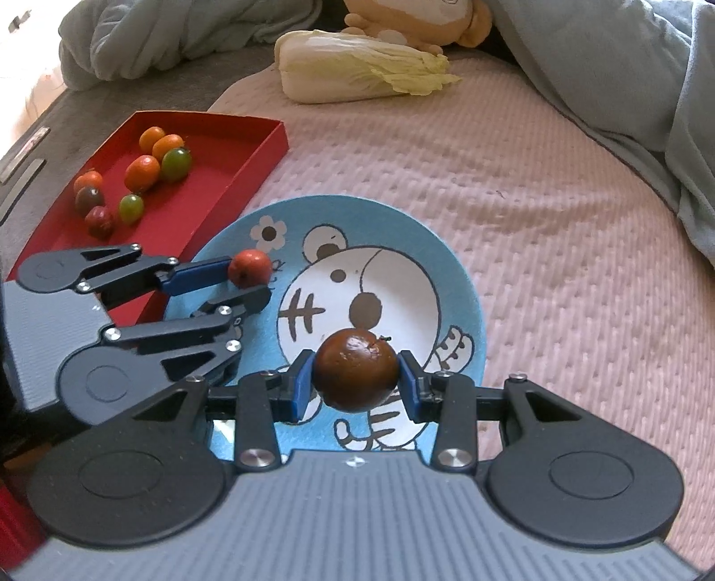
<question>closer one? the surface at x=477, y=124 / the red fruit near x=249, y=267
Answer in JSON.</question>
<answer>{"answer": "red fruit near x=249, y=267"}</answer>
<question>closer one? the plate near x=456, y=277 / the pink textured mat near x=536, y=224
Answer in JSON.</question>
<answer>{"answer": "plate"}</answer>
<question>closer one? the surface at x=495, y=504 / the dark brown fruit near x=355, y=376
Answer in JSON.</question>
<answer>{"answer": "surface at x=495, y=504"}</answer>
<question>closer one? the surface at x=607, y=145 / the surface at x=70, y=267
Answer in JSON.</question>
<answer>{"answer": "surface at x=70, y=267"}</answer>
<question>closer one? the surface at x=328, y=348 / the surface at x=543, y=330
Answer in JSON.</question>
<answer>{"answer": "surface at x=328, y=348"}</answer>
